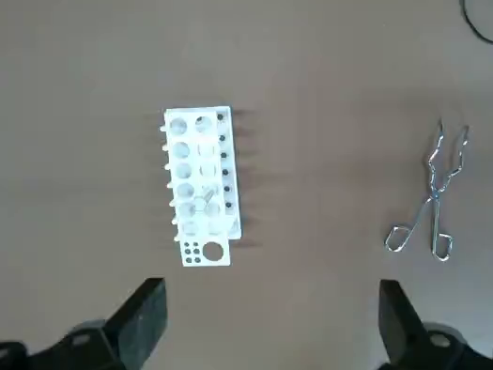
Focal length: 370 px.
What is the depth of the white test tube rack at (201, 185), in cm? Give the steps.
Actual size ≈ 22.5 cm
Edges: (195, 108), (208, 265)
Size in pixels = √((208 - 195)² + (265 - 108)²) = 158 px
Distance from the camera = focal length × actual size / size in pixels = 370 × 22.5 / 158 = 52.7 cm
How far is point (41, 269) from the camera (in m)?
0.647
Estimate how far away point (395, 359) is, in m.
0.113
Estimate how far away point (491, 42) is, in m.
0.532
